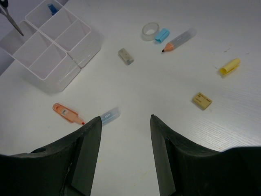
Operator: how much to nudge the hand left or right for the light blue pen near (110, 115)
(Unit: mm) A rough figure will do.
Robot: left by 41
Operator: I need the distance between the fingertips and the grey eraser near (125, 56). (Unit: mm) A rough figure will do. Just the number.
Robot: 316
Operator: Nearest to the fingers out of the tan eraser near (202, 101) and the box near (75, 61)?
Robot: tan eraser
